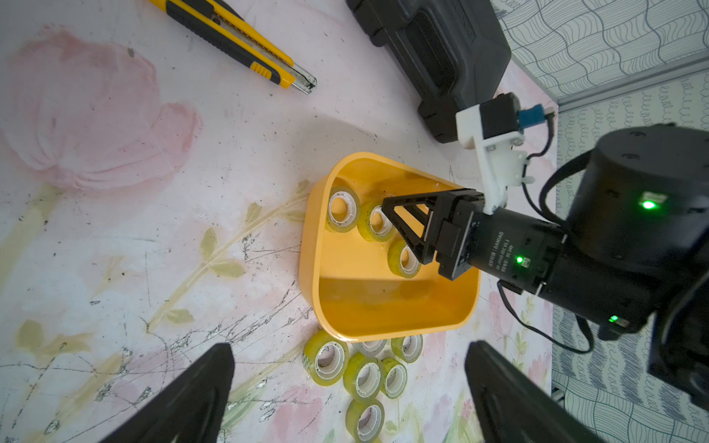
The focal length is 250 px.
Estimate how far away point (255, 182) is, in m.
0.239
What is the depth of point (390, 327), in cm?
25.4
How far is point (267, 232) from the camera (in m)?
0.244
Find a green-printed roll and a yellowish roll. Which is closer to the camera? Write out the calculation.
Green-printed roll: pixel (407, 346), depth ~ 33.9 cm
Yellowish roll: pixel (343, 203), depth ~ 28.4 cm
Depths: 28.4 < 33.9
Answer: yellowish roll
